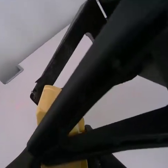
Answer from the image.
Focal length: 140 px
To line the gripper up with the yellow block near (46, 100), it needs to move 0.9 cm left.
